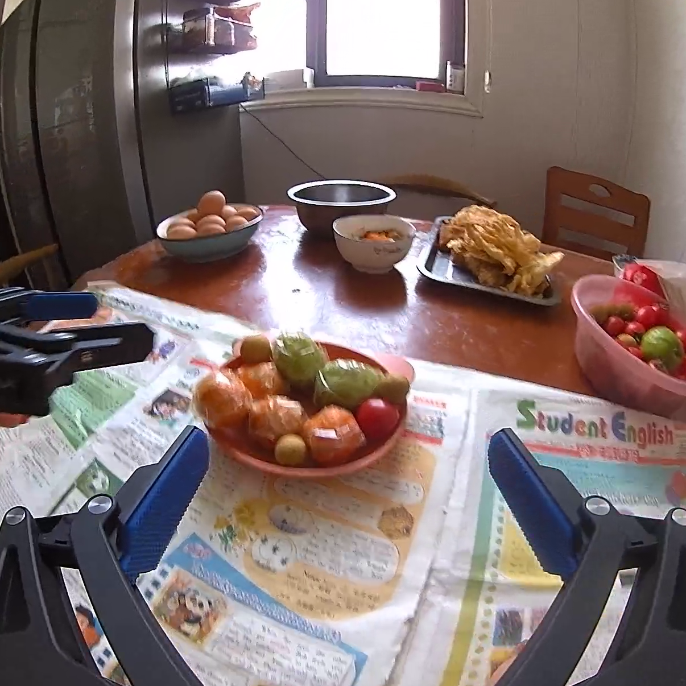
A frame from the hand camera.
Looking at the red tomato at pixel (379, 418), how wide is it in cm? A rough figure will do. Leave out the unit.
3

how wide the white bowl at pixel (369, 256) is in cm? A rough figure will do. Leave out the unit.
10

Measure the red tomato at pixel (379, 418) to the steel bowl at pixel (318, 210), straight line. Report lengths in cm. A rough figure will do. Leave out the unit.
40

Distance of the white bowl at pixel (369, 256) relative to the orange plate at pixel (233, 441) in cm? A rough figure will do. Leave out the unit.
30

